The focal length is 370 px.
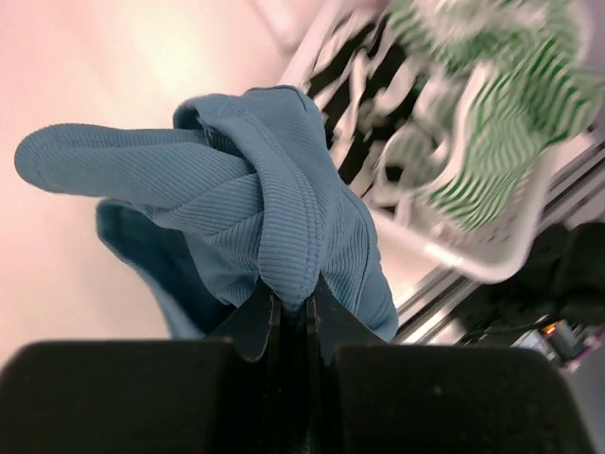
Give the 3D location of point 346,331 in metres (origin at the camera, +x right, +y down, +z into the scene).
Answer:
(0.010, 0.023, 0.084)

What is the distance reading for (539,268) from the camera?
1.259 feet

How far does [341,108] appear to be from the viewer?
12.90 inches

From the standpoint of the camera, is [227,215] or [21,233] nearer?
[227,215]

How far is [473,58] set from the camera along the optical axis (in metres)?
0.320

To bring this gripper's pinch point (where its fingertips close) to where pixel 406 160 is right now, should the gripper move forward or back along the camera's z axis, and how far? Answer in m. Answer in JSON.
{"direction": "forward", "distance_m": 0.159}

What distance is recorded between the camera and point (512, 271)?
319 millimetres

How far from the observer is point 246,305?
4.02 inches

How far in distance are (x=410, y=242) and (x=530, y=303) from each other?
19.3cm

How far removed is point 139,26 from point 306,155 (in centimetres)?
39.2

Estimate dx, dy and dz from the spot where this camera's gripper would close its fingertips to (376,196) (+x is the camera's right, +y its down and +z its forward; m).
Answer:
(0.068, -0.050, 0.186)

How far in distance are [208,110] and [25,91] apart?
14.10 inches

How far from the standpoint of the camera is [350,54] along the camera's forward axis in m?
0.340

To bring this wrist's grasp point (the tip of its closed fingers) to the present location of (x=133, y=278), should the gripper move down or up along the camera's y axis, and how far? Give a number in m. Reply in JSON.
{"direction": "down", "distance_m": 0.027}

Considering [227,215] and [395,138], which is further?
[395,138]

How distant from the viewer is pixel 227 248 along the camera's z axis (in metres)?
0.122

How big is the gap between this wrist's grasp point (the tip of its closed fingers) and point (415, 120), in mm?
209

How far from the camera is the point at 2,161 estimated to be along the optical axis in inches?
14.00

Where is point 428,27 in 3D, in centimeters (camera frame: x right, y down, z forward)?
(9.9, -16.0, 28.8)

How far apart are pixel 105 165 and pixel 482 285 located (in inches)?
16.34

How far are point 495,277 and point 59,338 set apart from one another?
15.48 inches

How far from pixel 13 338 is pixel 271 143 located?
0.342 metres

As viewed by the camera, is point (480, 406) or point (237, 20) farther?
point (237, 20)

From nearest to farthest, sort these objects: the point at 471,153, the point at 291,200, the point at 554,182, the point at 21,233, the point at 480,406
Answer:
the point at 480,406, the point at 291,200, the point at 471,153, the point at 21,233, the point at 554,182

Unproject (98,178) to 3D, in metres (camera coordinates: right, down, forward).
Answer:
(-0.070, -0.018, 0.126)

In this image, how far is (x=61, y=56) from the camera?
1.277ft

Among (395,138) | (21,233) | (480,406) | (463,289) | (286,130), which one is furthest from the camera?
(463,289)
